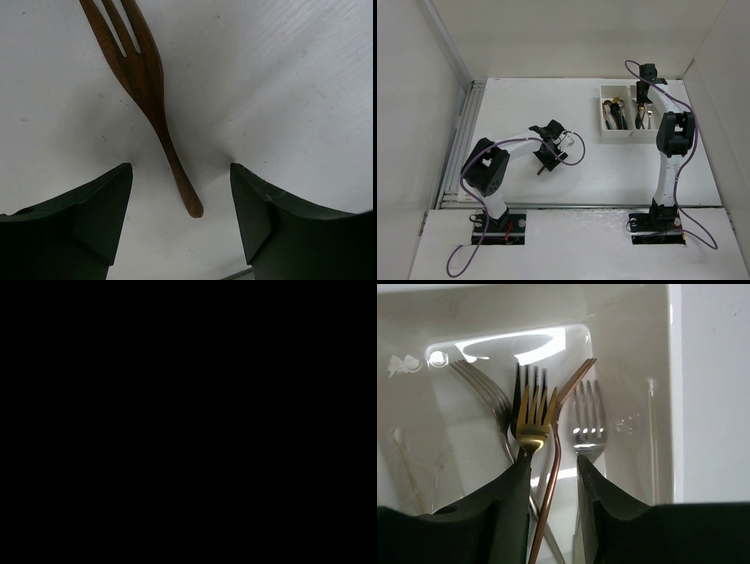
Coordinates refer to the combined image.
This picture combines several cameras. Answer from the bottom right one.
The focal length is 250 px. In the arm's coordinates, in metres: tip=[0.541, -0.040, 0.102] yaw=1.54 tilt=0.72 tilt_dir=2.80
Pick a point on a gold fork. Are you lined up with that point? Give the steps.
Gold fork: at (530, 427)
Where the gripper would land if lowered vertically: (545, 449)
Error right in the image ≈ -0.008 m
Error up in the image ≈ 0.016 m
Image right, in the arm's axes = (cos(yaw), sin(yaw)) = (cos(1.54), sin(1.54)) = (0.031, 1.000)
Image up, in the arm's axes = (-sin(yaw), cos(yaw)) = (-1.000, 0.031)
Move = error right × image right + error up × image up = -0.008 × (0.031, 1.000) + 0.016 × (-1.000, 0.031) = (-0.016, -0.008) m
Target = tip + move = (0.541, -0.040) + (-0.016, -0.008) = (0.525, -0.048) m
Distance to move = √((-0.016)² + (-0.008)²) = 0.018 m
Lined up (within 0.02 m)? 0.018 < 0.02, so yes
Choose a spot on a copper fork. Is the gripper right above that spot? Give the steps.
Copper fork: at (556, 433)
Where the gripper would land if lowered vertically: (545, 449)
Error right in the image ≈ 0.015 m
Error up in the image ≈ 0.004 m
Image right, in the arm's axes = (cos(yaw), sin(yaw)) = (cos(1.54), sin(1.54)) = (0.031, 1.000)
Image up, in the arm's axes = (-sin(yaw), cos(yaw)) = (-1.000, 0.031)
Move = error right × image right + error up × image up = 0.015 × (0.031, 1.000) + 0.004 × (-1.000, 0.031) = (-0.004, 0.015) m
Target = tip + move = (0.541, -0.040) + (-0.004, 0.015) = (0.537, -0.025) m
Distance to move = √((-0.004)² + 0.015²) = 0.016 m
Lined up (within 0.02 m)? 0.016 < 0.02, so yes
